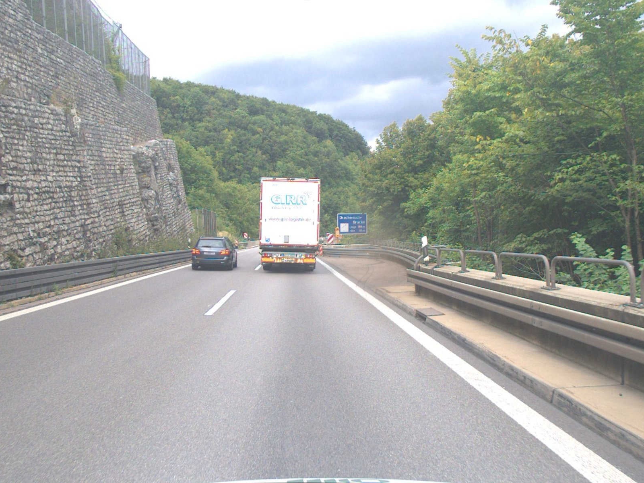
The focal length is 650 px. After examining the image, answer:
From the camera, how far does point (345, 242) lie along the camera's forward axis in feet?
208

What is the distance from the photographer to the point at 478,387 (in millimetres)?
6843

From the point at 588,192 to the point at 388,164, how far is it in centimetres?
4047

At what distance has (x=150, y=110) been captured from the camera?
47547 millimetres

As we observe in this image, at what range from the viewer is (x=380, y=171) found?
2226 inches

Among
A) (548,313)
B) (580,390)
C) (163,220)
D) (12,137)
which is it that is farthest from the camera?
(163,220)

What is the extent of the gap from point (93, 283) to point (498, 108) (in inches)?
623

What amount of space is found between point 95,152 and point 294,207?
836cm

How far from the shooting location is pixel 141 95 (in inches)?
1758

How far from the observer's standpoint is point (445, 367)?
25.5 feet

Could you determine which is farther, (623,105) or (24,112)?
(24,112)

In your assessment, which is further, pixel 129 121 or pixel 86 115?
pixel 129 121

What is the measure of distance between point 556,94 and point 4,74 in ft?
51.9

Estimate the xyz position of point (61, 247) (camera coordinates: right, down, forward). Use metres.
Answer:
(-7.71, 0.18, 19.03)

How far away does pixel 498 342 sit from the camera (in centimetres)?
872

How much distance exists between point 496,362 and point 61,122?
1821 centimetres

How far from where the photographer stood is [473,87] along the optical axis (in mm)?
23182

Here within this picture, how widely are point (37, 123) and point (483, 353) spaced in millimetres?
15778

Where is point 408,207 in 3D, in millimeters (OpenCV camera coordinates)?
(7009, -2627, 52864)

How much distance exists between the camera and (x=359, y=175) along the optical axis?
56.6m

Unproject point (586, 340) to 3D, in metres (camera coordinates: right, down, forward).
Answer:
(2.78, 0.99, 6.90)

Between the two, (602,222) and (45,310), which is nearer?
(45,310)

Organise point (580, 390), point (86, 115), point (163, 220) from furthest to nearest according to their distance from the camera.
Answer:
point (163, 220) → point (86, 115) → point (580, 390)
